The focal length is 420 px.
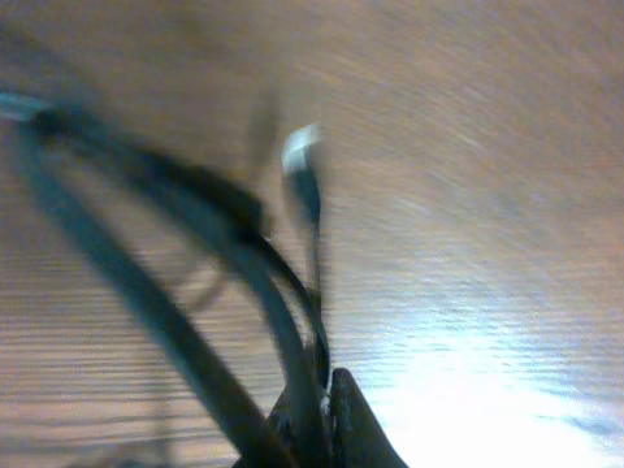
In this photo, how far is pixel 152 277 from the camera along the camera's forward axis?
148mm

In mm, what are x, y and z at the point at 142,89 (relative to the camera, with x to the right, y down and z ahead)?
(-56, -48, 142)

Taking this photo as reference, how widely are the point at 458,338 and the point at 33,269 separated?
152 millimetres

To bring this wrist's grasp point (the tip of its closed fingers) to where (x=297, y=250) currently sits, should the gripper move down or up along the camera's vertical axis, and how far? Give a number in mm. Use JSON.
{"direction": "up", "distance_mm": 29}

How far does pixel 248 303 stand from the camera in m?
0.150

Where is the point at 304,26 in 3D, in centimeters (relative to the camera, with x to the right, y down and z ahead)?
(-0.2, -7.0, 14.2)

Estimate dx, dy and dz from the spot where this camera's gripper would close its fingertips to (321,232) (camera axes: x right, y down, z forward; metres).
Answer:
(0.000, -0.035, 0.054)

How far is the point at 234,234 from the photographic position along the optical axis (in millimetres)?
147

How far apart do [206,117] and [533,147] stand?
0.116 metres

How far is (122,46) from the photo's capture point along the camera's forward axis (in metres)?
0.140

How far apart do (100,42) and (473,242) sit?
14.4 centimetres

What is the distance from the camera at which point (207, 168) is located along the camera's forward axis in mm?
145

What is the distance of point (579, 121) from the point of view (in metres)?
0.148

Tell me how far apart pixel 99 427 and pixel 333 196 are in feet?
0.386

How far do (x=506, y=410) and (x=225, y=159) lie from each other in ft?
0.459

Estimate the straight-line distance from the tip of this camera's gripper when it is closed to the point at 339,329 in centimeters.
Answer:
5.8

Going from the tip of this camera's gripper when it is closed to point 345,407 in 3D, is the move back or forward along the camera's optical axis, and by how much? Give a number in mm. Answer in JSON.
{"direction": "back", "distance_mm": 23}

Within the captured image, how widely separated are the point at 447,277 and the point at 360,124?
0.208 feet

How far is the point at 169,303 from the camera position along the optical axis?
0.149m

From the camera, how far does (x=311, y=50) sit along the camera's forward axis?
0.142 m

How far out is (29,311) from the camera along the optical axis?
0.148 m

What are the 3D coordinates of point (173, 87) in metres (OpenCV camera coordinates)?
(-0.046, -0.049, 0.142)
